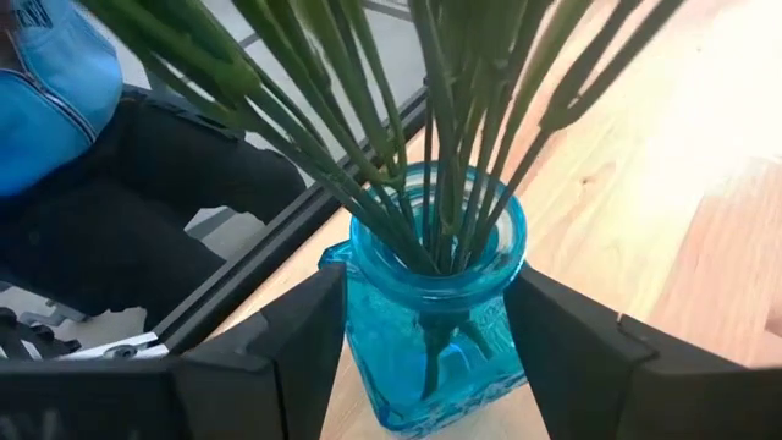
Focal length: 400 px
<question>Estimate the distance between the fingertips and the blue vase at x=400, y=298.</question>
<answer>0.012 m</answer>
